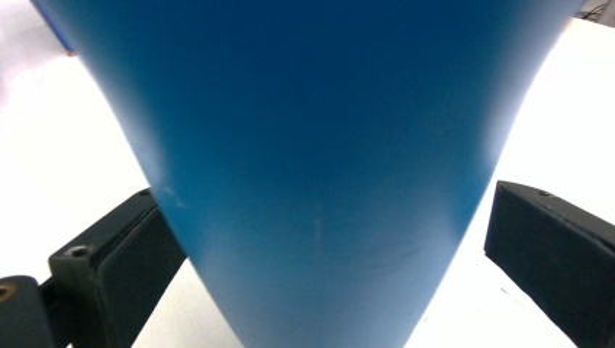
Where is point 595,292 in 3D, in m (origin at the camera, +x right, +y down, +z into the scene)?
(0.058, 0.024, 0.063)

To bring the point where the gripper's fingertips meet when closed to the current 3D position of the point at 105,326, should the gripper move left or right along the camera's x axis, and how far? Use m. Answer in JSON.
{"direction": "left", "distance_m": 0.047}

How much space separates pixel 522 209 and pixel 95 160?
236mm

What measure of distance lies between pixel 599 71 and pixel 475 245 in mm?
211

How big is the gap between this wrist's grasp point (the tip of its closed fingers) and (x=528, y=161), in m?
0.15

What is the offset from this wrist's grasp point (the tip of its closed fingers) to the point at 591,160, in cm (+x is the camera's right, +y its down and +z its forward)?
(16.6, -1.5, 8.1)

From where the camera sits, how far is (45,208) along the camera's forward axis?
185mm

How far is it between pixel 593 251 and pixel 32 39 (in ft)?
1.50

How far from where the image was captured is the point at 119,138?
0.22 meters

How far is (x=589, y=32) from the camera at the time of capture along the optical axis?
11.46 inches

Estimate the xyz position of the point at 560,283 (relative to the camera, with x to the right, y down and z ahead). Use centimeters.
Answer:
(5.8, 2.5, 7.1)

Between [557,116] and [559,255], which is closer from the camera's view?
[559,255]

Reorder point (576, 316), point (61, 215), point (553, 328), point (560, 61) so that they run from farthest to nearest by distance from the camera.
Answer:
point (560, 61) → point (61, 215) → point (553, 328) → point (576, 316)

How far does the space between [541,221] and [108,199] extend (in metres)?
0.21

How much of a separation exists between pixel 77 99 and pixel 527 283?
0.31m

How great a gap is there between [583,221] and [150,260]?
0.10m

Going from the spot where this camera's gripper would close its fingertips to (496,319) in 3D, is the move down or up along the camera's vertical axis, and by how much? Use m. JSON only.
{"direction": "down", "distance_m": 0.057}

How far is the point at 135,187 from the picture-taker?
19.2 centimetres

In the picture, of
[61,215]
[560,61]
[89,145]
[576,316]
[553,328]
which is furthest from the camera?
[560,61]

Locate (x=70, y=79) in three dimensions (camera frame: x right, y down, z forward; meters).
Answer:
(-0.208, -0.083, 0.275)

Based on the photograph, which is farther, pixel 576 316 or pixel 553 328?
pixel 553 328

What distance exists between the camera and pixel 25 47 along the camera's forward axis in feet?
1.04

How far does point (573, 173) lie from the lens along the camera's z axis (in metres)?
0.19

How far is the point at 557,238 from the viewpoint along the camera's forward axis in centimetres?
7.1

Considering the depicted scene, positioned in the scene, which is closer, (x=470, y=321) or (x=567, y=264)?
(x=567, y=264)

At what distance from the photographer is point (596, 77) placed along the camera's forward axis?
0.809ft

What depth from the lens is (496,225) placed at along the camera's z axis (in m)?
0.09
